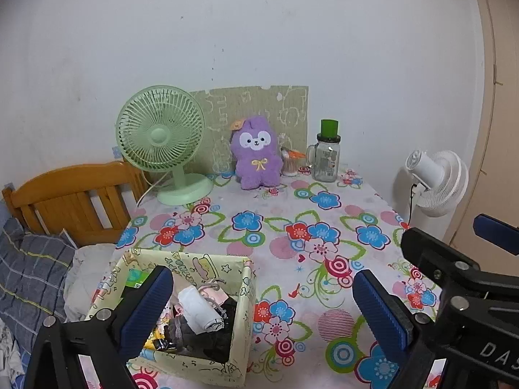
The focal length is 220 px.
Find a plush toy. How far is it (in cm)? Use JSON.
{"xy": [256, 153], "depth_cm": 62.9}
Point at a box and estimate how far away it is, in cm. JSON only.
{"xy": [201, 368], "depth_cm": 16.5}
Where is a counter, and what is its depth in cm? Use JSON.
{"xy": [295, 241], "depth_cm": 45.8}
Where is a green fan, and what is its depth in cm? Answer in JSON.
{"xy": [160, 140], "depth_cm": 45.4}
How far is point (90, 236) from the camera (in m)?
0.780
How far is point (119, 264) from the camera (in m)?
0.277
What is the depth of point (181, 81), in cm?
58.8
